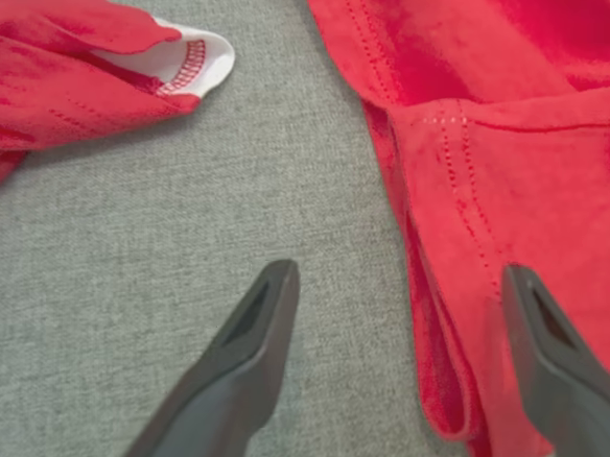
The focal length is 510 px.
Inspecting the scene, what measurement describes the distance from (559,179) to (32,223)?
0.469 feet

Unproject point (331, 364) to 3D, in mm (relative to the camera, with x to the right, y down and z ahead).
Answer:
(6, 34, 126)

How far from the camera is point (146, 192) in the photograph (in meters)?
0.153

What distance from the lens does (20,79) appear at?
0.506ft

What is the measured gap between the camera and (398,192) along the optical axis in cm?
14.1

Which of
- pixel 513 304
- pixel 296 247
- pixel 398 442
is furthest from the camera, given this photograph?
pixel 296 247

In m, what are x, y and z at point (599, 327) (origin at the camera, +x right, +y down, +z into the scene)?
(0.073, 0.025, 0.118)

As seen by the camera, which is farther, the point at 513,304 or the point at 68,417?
the point at 68,417

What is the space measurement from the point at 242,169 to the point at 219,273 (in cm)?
3.3

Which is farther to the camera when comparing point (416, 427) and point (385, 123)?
point (385, 123)

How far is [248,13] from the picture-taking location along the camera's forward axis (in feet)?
0.621

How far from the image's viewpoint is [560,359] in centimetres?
7.6

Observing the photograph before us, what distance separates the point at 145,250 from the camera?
144 mm

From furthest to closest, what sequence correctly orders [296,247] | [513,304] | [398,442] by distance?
[296,247]
[398,442]
[513,304]

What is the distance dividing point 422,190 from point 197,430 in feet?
0.271

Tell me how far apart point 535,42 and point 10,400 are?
17.8 centimetres

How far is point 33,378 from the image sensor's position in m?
0.130

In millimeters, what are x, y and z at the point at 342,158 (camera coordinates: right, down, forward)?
(11, -21, 155)

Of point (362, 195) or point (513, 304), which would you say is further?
point (362, 195)

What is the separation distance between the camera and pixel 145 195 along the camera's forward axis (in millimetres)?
152

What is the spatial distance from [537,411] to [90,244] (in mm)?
119

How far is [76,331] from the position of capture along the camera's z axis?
0.442ft
